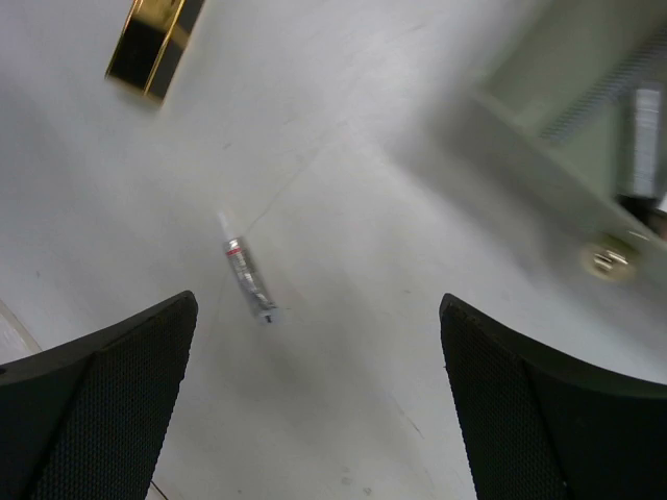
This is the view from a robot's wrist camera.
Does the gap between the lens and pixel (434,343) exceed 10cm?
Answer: Yes.
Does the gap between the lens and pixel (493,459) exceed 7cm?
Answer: Yes.
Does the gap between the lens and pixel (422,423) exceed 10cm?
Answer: Yes.
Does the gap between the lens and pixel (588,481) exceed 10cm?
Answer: No.
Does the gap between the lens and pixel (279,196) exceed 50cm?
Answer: No.
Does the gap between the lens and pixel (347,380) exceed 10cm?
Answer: Yes.
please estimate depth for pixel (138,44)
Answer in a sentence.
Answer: Relative to the camera, pixel (138,44) sits at a depth of 21.3cm.
